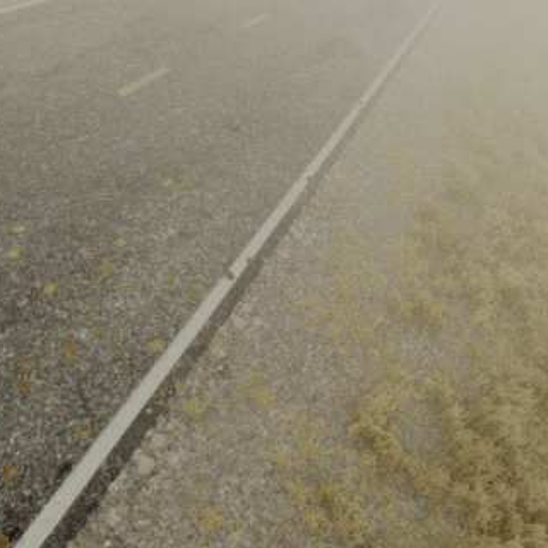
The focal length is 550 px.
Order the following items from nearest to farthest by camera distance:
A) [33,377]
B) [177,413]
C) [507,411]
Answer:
[33,377] → [177,413] → [507,411]

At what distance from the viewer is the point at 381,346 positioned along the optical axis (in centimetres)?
758

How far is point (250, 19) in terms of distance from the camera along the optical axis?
44.0 feet

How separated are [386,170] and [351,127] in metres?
1.32

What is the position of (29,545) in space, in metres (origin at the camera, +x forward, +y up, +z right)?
(4.99, -2.12, -1.97)

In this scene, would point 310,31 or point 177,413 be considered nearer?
point 177,413

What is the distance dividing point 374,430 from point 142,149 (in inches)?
208

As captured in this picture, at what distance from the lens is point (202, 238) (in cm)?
775

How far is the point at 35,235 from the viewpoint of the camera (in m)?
6.87

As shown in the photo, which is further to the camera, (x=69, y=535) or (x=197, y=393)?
(x=197, y=393)

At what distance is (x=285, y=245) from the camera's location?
837cm

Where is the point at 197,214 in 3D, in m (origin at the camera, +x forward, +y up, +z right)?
(8.01, 0.91, -1.11)

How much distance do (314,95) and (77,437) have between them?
8.57m

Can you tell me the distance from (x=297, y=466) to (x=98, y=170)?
481cm

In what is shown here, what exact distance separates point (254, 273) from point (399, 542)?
3.49m

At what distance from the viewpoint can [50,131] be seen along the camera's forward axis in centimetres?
823

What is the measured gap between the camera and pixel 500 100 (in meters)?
14.1

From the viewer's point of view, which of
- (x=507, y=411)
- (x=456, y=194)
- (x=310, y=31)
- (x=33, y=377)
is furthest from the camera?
(x=310, y=31)

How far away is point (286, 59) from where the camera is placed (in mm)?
12403

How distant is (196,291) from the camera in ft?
23.4

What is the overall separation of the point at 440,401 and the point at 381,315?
1.35 m

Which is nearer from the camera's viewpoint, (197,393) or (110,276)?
(197,393)

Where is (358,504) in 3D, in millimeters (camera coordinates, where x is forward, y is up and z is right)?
(5693, -2084, 802)
